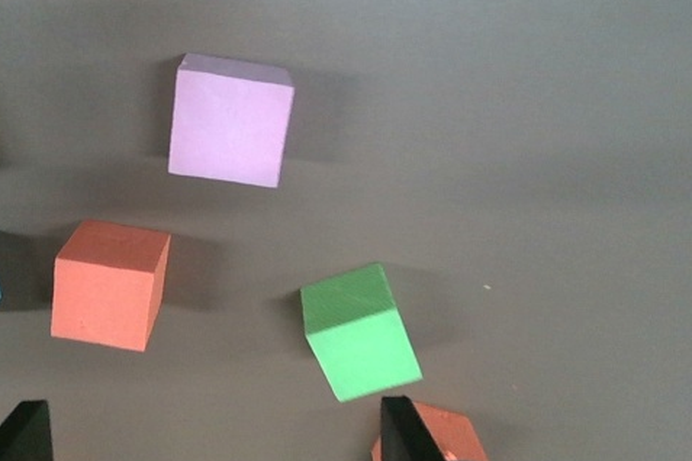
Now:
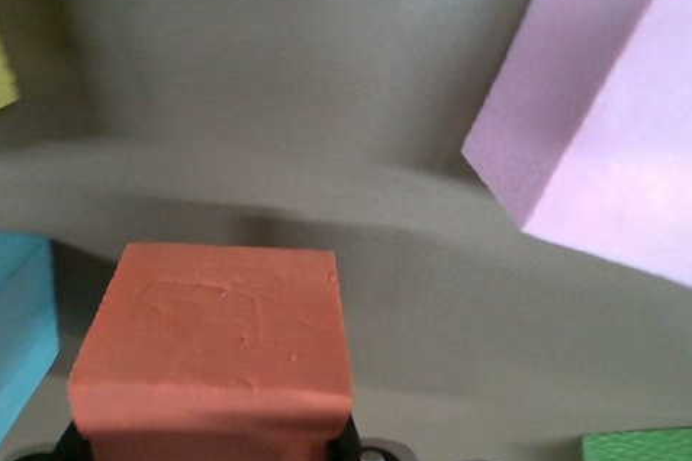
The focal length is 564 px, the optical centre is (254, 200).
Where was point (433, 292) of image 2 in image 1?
[192, 219]
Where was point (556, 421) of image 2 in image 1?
[282, 281]
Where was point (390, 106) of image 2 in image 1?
[139, 126]
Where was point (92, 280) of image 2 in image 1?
[10, 248]
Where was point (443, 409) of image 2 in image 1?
[221, 287]
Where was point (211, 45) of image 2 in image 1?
[44, 112]
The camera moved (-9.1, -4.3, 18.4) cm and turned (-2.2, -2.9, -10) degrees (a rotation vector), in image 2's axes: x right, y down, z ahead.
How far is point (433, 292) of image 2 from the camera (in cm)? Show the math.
Match in image 1: (192, 219)
Lens distortion: small
With the camera's turn undone = (192, 219) rotated by (2.2, 2.9, 10) degrees = (220, 189)
Parallax in x = 220 − 433 = -213 px
Pixels from centre = 220 − 254 = -34 px
Depth = (focal length × move right − pixels from centre × move ahead) / parallax = (564 × (-9.1) − (-34) × 18.4) / (-213) = (-5132.4 − (-625.6)) / (-213) = -4506.8 / (-213) = 21.2 cm
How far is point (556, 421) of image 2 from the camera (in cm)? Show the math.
Match in image 1: (282, 281)
Lens distortion: small
With the camera's turn undone = (282, 281) rotated by (2.2, 2.9, 10) degrees = (298, 265)
Parallax in x = 298 − 556 = -258 px
Pixels from centre = 298 − 254 = 44 px
Depth = (focal length × move right − pixels from centre × move ahead) / parallax = (564 × (-9.1) − 44 × 18.4) / (-258) = (-5132.4 − 809.6) / (-258) = -5942 / (-258) = 23.0 cm
